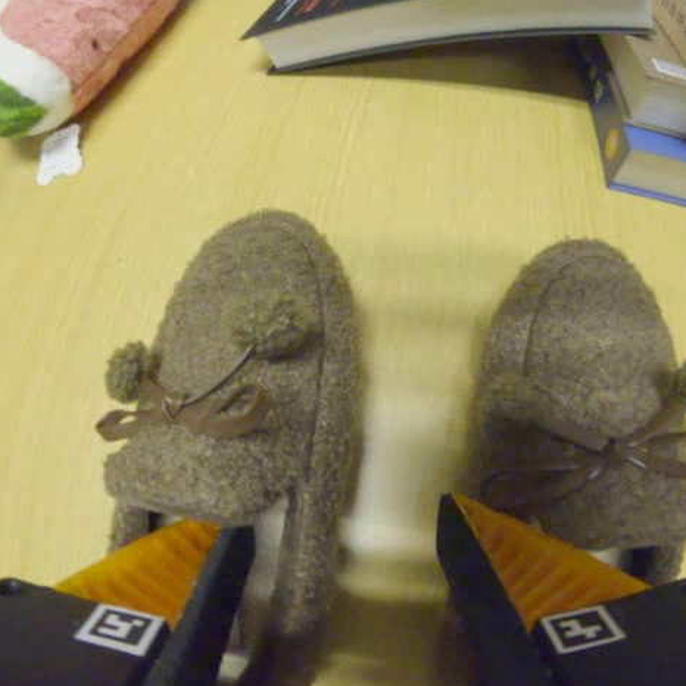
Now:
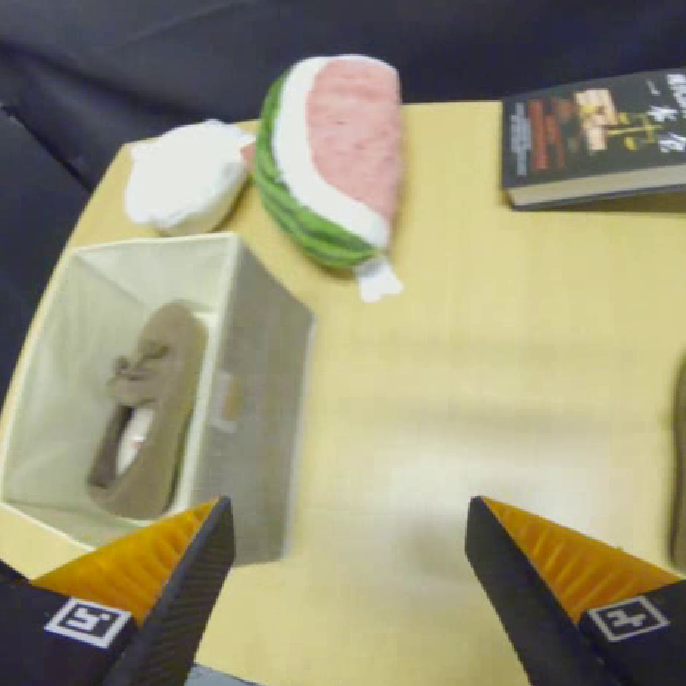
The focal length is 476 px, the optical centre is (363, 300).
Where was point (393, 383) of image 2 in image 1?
[16, 295]
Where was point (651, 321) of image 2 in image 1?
[442, 227]
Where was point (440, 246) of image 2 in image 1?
[152, 120]
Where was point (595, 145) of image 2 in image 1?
out of view
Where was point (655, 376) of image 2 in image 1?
[430, 323]
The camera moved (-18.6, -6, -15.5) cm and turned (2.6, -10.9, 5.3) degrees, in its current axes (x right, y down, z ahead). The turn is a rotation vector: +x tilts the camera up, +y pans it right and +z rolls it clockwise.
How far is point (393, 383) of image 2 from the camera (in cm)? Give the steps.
Same point in image 1: (16, 295)
Lens distortion: too large to triangulate
Depth ~ 41.8 cm
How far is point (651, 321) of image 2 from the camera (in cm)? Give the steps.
Same point in image 1: (442, 227)
Lens distortion: too large to triangulate
Depth ~ 38.3 cm
